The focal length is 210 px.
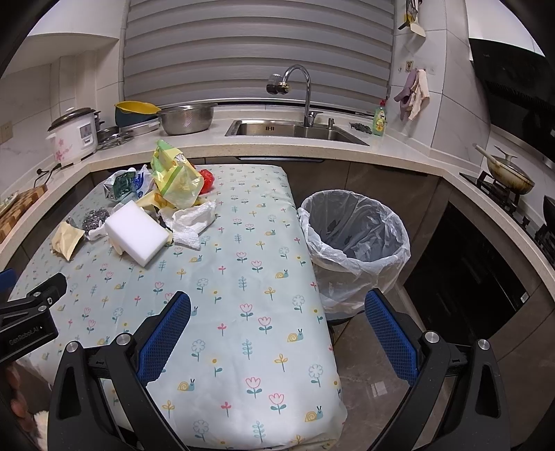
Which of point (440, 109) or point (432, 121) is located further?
point (432, 121)

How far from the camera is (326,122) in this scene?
1.106 meters

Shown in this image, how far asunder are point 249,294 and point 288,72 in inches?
35.32

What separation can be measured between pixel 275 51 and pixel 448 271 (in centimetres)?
143.5

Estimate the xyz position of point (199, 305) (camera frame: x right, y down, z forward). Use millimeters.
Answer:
(-102, 93, 254)

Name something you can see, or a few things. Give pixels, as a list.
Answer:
- pan [510, 177]
- clear liner [354, 243]

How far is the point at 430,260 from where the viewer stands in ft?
2.914

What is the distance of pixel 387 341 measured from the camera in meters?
0.079

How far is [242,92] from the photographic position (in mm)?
1014

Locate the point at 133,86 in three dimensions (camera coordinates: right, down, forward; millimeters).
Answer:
(-877, -881, 840)

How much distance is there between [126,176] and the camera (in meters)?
0.463

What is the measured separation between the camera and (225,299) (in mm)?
266

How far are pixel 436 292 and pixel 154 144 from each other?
1412mm

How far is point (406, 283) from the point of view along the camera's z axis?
1.085m

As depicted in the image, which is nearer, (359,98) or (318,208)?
(318,208)

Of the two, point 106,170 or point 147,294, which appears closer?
point 147,294

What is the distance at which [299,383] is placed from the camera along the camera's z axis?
18.4 centimetres

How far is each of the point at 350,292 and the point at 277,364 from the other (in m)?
0.221
